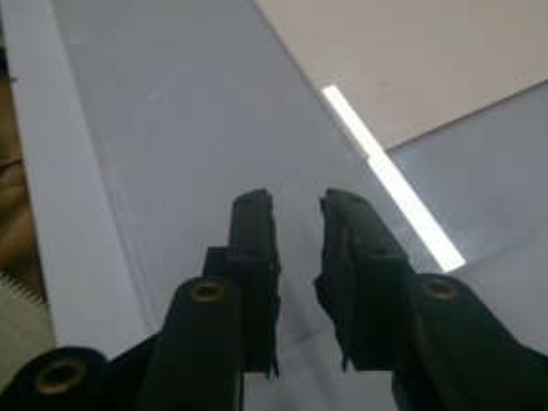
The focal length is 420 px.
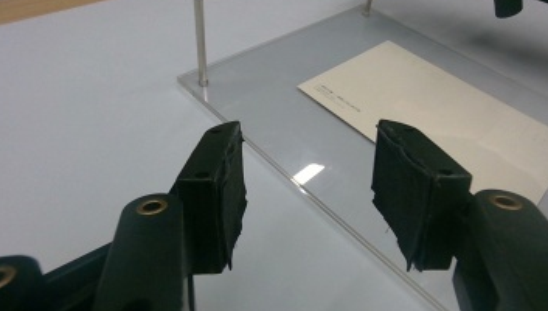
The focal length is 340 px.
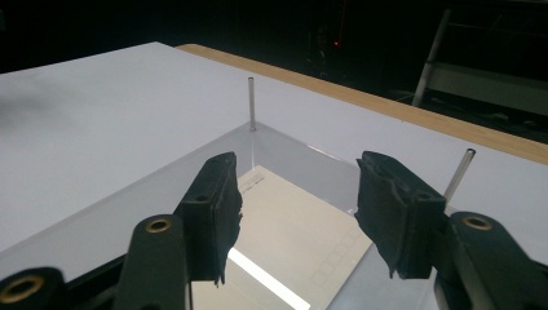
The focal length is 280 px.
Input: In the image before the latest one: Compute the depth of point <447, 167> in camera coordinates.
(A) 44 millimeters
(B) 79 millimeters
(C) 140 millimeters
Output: (B)
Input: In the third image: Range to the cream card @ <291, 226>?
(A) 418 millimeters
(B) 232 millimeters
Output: (B)
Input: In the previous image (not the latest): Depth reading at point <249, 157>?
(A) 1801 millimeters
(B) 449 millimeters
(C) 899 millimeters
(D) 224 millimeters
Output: (D)
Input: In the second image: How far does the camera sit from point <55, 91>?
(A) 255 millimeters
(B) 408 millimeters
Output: (A)
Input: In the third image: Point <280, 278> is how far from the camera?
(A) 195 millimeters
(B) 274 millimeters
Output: (A)
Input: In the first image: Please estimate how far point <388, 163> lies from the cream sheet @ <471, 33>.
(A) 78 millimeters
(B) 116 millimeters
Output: (A)
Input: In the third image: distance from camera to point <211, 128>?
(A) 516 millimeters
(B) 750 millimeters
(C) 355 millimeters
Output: (C)
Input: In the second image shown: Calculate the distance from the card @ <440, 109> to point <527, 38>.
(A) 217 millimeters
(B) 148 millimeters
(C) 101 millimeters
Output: (A)
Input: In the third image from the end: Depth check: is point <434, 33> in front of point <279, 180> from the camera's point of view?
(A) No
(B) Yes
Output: (A)
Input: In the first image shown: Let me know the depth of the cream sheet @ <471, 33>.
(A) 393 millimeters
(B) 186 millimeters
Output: (B)
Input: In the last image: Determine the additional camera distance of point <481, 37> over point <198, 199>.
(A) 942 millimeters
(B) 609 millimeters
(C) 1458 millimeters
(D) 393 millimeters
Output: (C)
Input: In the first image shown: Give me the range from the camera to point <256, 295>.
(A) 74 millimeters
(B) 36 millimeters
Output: (A)
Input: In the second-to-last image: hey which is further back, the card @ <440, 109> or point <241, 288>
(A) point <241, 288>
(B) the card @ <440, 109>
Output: (B)
